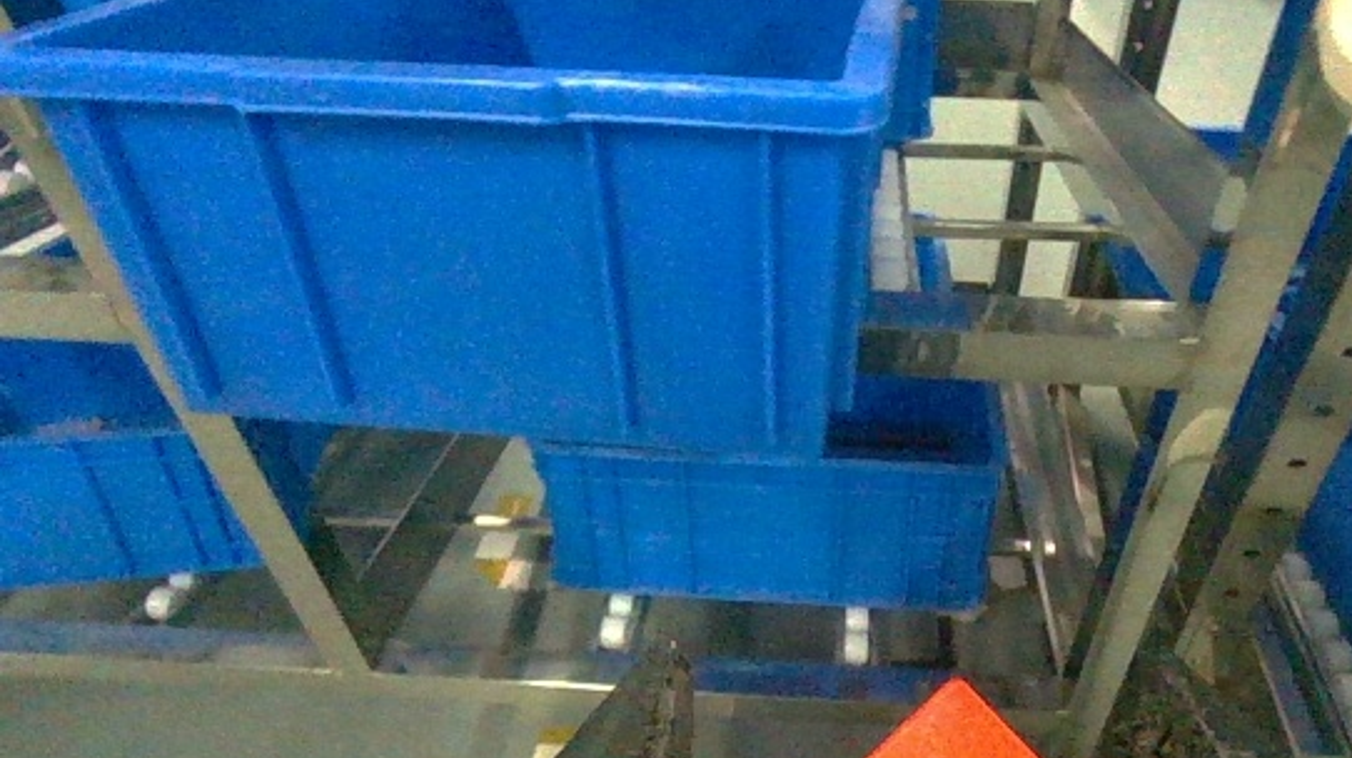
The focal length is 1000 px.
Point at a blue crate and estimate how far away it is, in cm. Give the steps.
Position in the image: (552, 200)
Endpoints: (69, 158), (874, 187)
Size in pixels = sqrt((874 - 69)^2 + (187 - 158)^2) = 806 px
Physical size ≈ 32.5 cm
Distance = focal length * physical size / size in pixels = 1000 * 32.5 / 806 = 40.3 cm
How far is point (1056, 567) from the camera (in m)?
1.02
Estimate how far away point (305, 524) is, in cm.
78.5
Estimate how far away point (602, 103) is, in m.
0.35
